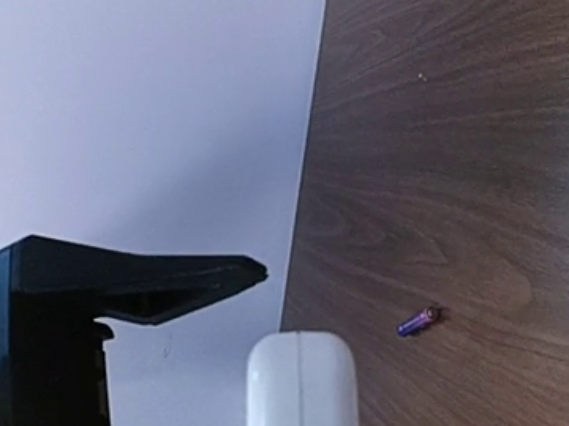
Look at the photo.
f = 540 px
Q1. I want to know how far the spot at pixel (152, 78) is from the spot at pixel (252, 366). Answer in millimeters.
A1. It's about 660 millimeters.

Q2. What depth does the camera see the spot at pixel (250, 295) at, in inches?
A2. Depth: 29.0 inches.

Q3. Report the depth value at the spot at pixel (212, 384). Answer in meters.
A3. The camera is 0.744 meters from the spot at pixel (212, 384).

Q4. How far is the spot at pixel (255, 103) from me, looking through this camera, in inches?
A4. 28.3 inches from the camera.

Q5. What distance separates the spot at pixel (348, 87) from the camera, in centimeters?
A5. Looks like 56.8 centimeters.

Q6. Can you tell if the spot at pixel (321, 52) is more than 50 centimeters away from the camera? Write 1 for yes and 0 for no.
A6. 1

